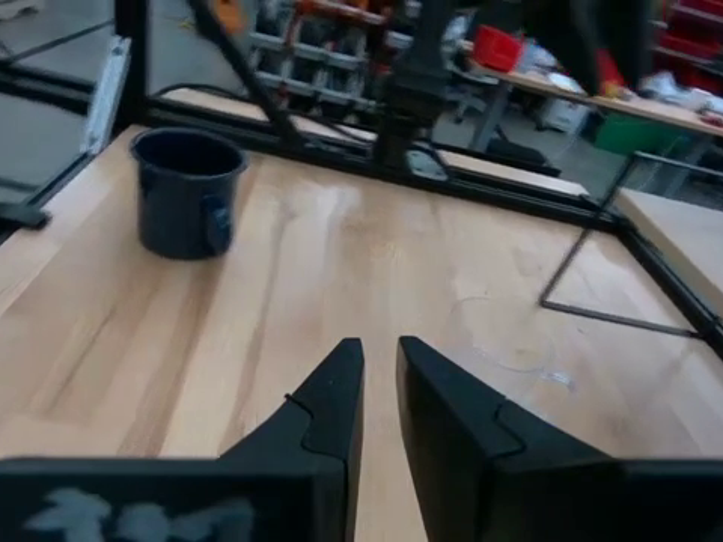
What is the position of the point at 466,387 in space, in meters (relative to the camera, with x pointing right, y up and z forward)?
(0.016, -0.019, 0.079)

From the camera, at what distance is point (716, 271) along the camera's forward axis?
35.6 centimetres

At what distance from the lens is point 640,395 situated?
45.9cm

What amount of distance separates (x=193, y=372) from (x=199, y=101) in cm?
52.1

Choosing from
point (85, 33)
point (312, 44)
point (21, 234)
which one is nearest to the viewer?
point (21, 234)

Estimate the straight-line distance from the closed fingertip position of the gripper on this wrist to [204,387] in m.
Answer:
0.256

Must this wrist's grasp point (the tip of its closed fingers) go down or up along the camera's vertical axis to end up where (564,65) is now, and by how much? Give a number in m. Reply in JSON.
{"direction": "up", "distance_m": 0.153}

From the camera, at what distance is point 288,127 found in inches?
25.56

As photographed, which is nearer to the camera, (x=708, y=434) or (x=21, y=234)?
(x=21, y=234)

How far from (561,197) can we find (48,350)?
0.711 m

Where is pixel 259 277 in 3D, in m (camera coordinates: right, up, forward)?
(-0.095, -0.006, 0.446)

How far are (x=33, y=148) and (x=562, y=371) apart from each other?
2.344 meters

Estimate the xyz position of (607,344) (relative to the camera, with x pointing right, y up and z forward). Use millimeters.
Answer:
(250, -75, 512)

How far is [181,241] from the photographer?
0.419m

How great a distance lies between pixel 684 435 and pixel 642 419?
1.45 inches

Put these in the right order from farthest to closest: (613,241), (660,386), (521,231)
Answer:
(613,241), (521,231), (660,386)

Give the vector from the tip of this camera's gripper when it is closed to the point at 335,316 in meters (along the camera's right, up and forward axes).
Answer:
(-0.028, -0.022, 0.320)

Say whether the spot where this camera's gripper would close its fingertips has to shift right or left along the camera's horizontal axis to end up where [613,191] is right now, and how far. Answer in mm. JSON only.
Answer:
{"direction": "right", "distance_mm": 225}

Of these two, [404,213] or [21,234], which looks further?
[404,213]

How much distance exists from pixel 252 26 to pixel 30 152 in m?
1.098

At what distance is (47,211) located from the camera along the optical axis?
42.9 centimetres

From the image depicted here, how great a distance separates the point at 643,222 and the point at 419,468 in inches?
15.80

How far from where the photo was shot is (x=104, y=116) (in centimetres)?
55.4

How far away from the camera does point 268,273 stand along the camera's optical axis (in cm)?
45.5

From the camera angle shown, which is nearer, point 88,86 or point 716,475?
point 716,475

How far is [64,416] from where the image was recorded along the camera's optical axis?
0.285 m

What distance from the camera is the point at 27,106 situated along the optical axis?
2340mm
